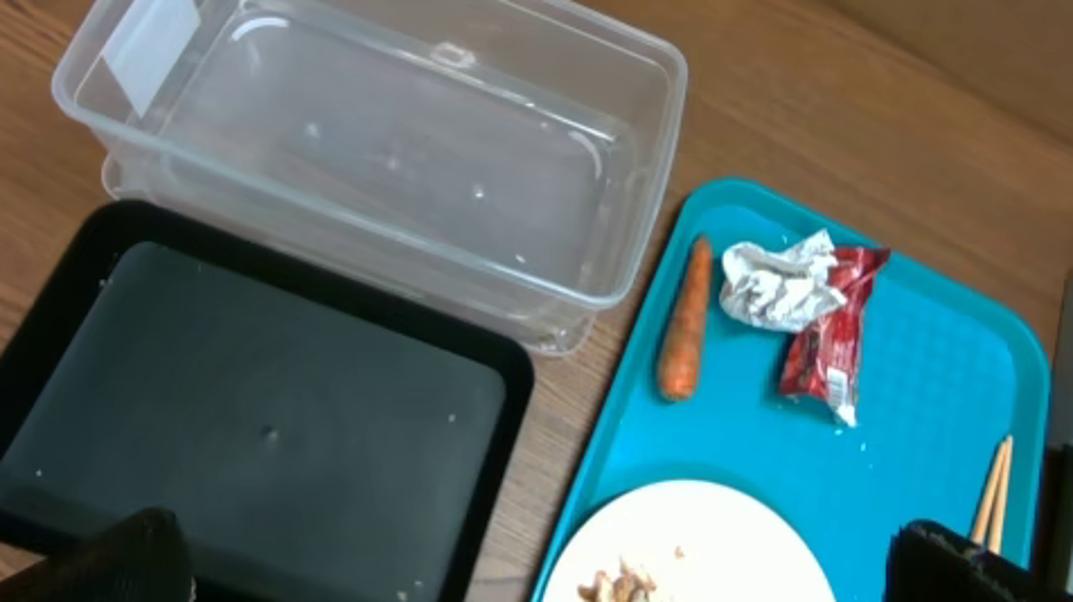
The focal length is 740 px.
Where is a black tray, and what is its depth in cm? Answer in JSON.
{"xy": [246, 436], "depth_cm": 41.9}
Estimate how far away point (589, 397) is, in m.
0.47
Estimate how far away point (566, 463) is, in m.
0.46
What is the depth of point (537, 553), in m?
0.43
